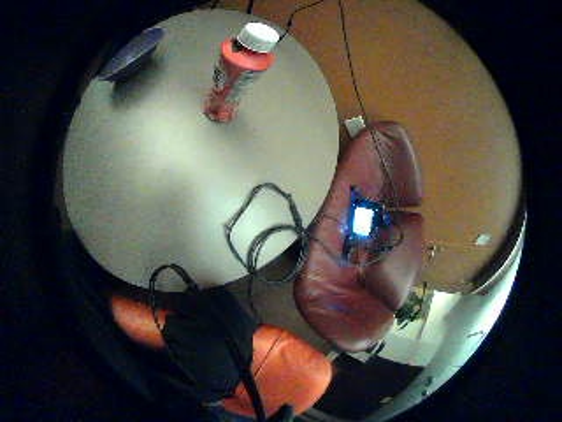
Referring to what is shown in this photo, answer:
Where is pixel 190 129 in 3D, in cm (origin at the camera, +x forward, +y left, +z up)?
(18.3, 16.9, 13.2)

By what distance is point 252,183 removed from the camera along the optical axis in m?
0.26

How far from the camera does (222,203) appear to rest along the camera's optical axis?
0.757 feet

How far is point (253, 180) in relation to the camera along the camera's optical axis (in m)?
0.27

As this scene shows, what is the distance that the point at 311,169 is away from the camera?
0.36 meters

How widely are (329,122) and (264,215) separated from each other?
38.0cm

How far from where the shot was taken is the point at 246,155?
254 millimetres

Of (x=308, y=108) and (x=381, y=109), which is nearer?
(x=308, y=108)

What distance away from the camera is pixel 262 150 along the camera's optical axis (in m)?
0.27

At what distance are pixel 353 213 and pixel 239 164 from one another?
39.8 cm

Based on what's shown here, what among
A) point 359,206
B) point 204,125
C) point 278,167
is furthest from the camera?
point 359,206

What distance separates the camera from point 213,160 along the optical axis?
216mm

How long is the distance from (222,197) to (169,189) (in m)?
0.10

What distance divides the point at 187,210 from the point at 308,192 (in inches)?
11.17

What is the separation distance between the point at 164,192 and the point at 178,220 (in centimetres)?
5.3

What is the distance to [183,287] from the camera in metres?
0.18

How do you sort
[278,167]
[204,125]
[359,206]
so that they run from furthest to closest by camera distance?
[359,206], [278,167], [204,125]

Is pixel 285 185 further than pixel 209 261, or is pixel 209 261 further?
pixel 285 185

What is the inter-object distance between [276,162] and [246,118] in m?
0.12

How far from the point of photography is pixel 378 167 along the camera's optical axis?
1.651ft

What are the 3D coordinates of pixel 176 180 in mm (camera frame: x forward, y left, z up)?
(178, 180, 38)

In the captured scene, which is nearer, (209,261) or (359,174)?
(209,261)

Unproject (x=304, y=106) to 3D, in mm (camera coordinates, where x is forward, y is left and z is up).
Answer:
(334, -57, 287)
